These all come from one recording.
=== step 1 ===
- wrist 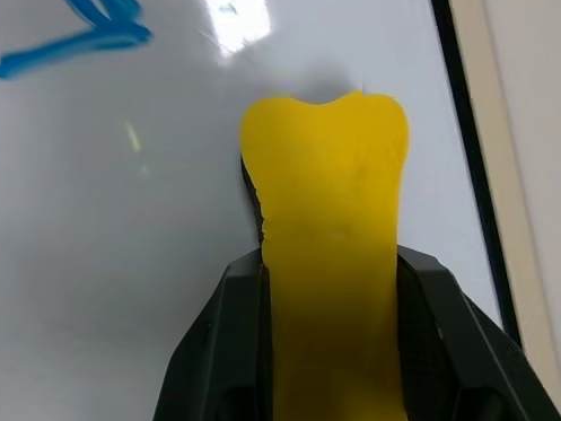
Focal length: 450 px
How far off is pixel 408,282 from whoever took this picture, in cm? 8.2
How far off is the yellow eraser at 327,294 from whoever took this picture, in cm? 8.4
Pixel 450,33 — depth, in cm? 11.3
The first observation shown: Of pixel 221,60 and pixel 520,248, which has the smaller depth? pixel 221,60
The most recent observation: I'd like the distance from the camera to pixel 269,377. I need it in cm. 7.2
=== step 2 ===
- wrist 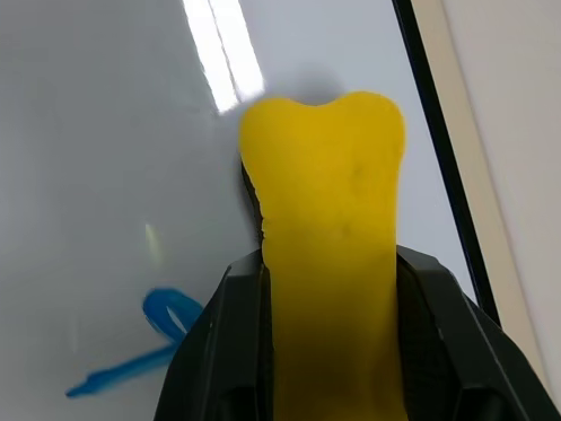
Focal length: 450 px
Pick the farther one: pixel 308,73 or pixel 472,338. pixel 308,73
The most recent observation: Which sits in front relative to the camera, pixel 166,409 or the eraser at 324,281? pixel 166,409
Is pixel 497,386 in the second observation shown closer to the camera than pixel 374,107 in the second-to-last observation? Yes
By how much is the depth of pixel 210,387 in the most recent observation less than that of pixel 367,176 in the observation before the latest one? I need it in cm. 2.6
